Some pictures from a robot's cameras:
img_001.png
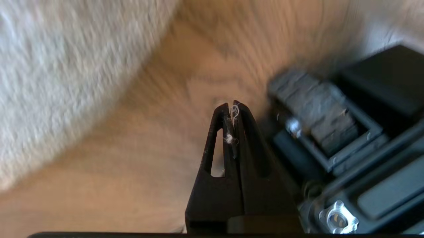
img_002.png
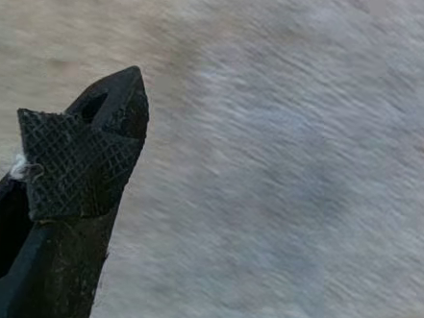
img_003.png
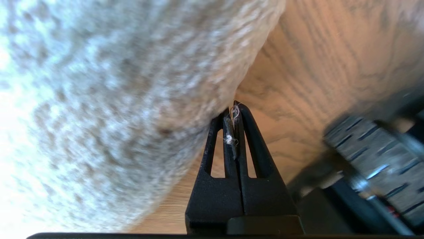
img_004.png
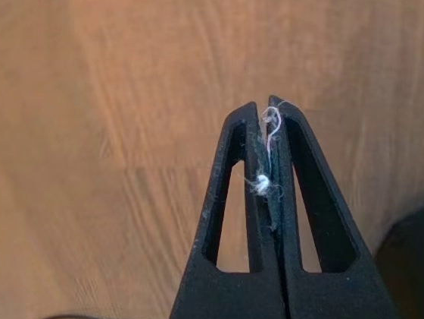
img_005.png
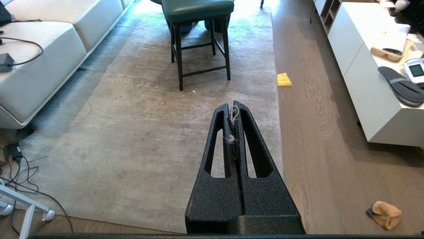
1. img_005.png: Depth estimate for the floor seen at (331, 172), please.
Somewhere near 48.8 inches.
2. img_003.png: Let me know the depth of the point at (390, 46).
Estimated at 8.7 inches.
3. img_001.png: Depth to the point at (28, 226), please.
Approximately 12.0 inches.
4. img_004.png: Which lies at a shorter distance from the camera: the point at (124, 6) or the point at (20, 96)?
Pretty sure it's the point at (124, 6).
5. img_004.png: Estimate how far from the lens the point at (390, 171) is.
Approximately 20.5 inches.
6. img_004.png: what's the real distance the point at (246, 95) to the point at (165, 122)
Approximately 3.4 inches.
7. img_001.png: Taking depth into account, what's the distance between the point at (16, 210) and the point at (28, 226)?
It's about 1.9 inches.
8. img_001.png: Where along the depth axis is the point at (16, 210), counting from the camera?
10.7 inches from the camera.
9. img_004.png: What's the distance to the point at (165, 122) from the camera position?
The camera is 19.4 inches from the point at (165, 122).
